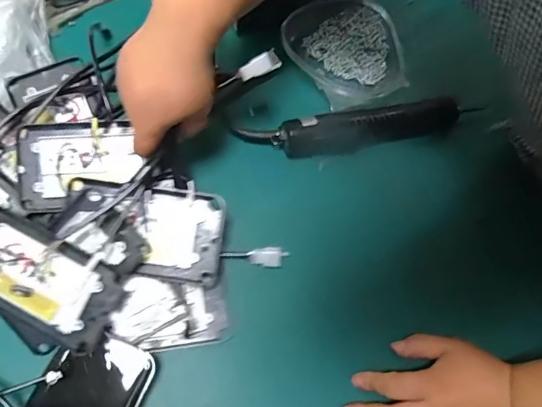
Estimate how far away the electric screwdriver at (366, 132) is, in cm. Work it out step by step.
Opposite edges: (278, 140), (480, 111)
Actual span parallel to the image plane ≈ 22.8 cm
Span in the image = √((480 − 278)² + (140 − 111)²) = 204 px
Focal length ≈ 450 px
Distance = focal length × actual span / span in the image = 450 × 22.8 / 204 = 50.3 cm
